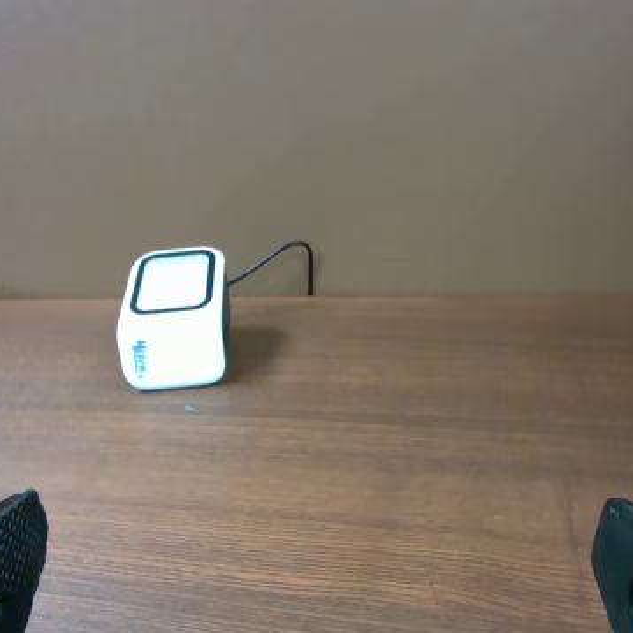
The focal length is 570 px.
Am I, at my fingertips, closer than 89 centimetres to the white rounded-square barcode scanner?
A) No
B) Yes
-> B) Yes
